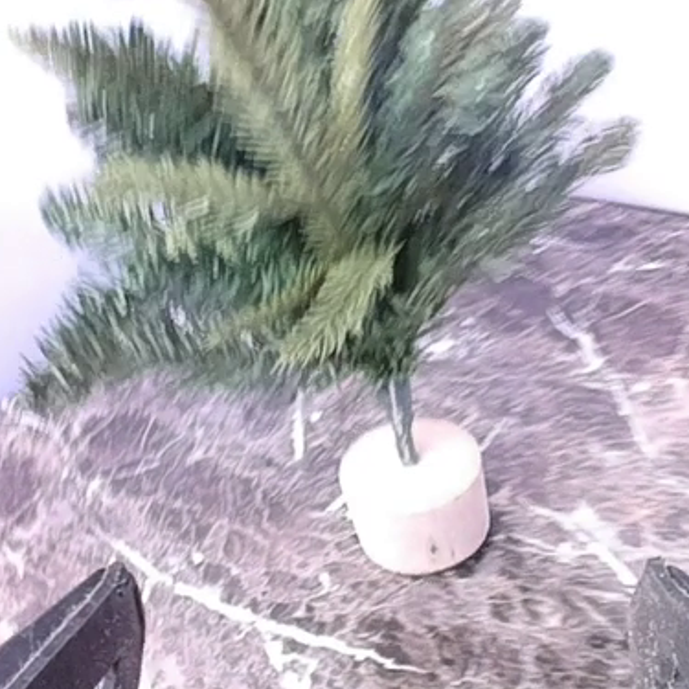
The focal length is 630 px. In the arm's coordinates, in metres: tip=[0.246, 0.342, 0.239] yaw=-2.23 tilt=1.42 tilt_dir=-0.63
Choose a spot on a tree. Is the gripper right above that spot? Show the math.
Tree: pixel (357, 43)
Spot straight below the gripper: below the image
Error right in the image ≈ 0.008 m
Error up in the image ≈ 0.122 m
Image right, in the arm's axes = (cos(yaw), sin(yaw)) = (cos(-2.23), sin(-2.23)) = (-0.612, -0.790)
Image up, in the arm's axes = (-sin(yaw), cos(yaw)) = (0.790, -0.612)
Move = error right * image right + error up * image up = 0.008 * (-0.612, -0.790) + 0.122 * (0.790, -0.612) = (0.091, -0.081) m
Goal = tip + move = (0.246, 0.342) + (0.091, -0.081) = (0.337, 0.261) m
Distance to move = sqrt(0.091^2 + (-0.081)^2) = 0.122 m
Lined up (within 0.02 m)? 0.122 >= 0.02, so no
